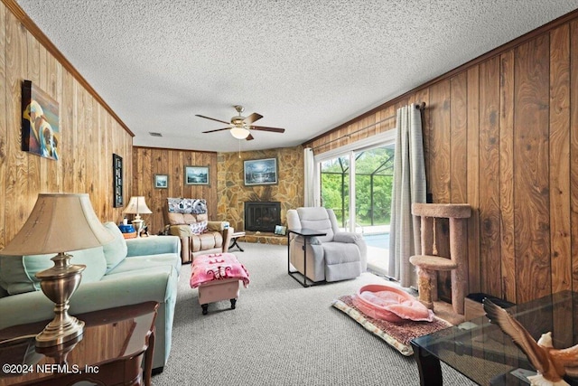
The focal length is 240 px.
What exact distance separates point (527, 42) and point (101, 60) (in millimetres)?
3623

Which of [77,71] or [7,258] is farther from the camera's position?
[77,71]

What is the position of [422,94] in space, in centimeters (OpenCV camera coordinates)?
(157, -116, 279)

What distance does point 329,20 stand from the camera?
167 centimetres

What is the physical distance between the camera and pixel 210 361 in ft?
5.48

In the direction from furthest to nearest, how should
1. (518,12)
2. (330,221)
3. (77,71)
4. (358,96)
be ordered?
(330,221), (358,96), (77,71), (518,12)

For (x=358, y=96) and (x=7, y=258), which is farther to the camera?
(x=358, y=96)

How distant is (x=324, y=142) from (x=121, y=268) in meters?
3.90

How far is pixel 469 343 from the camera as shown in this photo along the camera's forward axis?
1.17 meters

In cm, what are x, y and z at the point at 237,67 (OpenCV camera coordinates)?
(-49, -121, 229)

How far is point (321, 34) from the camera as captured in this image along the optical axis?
5.98 ft

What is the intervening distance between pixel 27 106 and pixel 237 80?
168 cm

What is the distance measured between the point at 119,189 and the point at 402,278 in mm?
4422

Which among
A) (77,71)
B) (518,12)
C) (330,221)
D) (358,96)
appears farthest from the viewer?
(330,221)

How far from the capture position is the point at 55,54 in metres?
1.98

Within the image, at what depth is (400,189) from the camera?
115 inches

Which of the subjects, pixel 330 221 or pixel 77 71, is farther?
pixel 330 221

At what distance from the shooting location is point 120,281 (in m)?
1.46

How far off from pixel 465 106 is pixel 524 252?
4.66ft

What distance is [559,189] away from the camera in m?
1.75

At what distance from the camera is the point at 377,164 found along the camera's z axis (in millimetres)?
3803

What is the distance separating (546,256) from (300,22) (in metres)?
2.56

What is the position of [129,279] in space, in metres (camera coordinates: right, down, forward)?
(-1.00, 0.55, 1.49)
